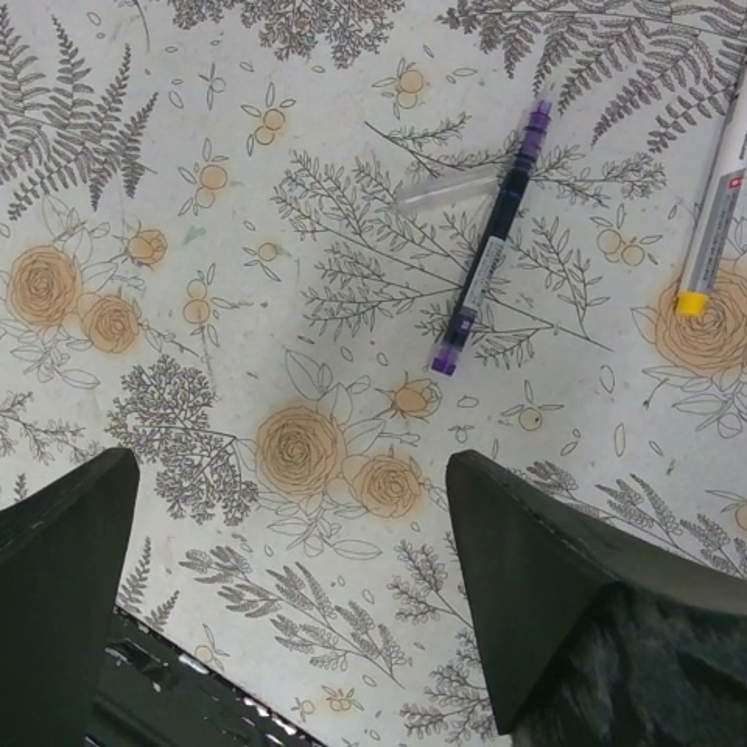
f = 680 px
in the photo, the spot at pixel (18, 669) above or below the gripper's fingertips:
below
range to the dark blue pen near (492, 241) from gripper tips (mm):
160
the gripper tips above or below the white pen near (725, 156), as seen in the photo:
below
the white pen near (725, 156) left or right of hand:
right
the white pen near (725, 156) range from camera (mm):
248
